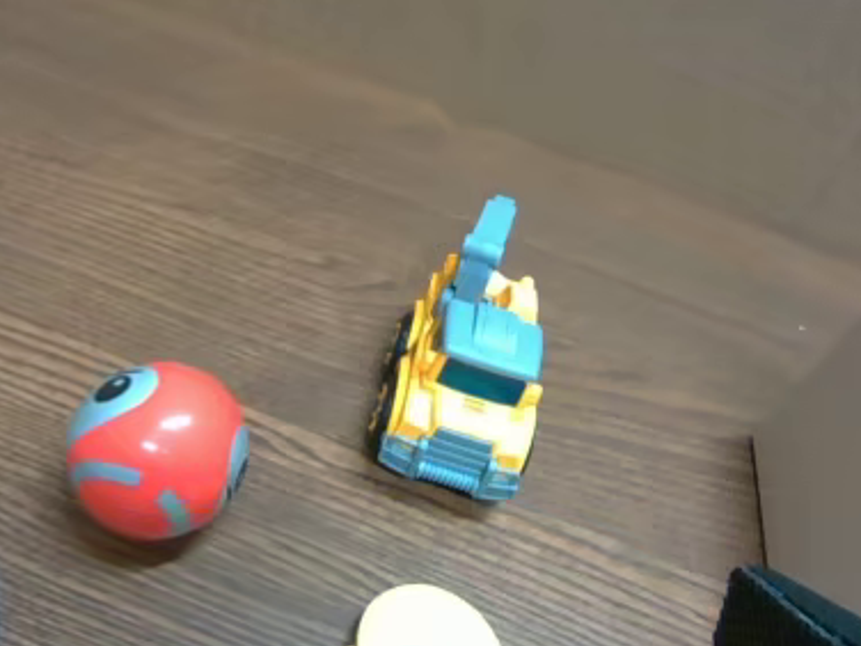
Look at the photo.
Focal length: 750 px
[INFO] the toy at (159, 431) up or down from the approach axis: down
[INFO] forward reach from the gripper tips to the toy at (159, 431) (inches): 5
